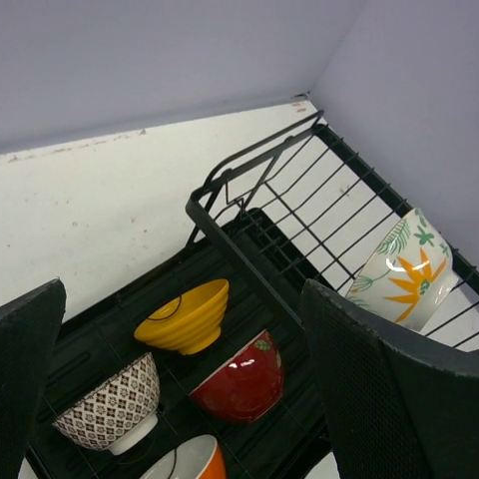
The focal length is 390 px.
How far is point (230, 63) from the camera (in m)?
0.73
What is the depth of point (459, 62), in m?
0.69
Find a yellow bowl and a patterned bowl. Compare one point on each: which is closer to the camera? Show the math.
Yellow bowl: at (184, 326), depth: about 40.9 cm
Patterned bowl: at (115, 416), depth: about 34.9 cm
Depths: 34.9 < 40.9
Closer to the camera: patterned bowl
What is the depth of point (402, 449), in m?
0.08
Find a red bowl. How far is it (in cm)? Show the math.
Location: (243, 388)
Opposite edges: (213, 414), (279, 358)
Apparent span = sqrt((279 - 213)^2 + (414 - 358)^2) = 87 px
True span: about 9.2 cm
Depth = focal length * true span / apparent span = 390 * 9.2 / 87 = 41.2 cm
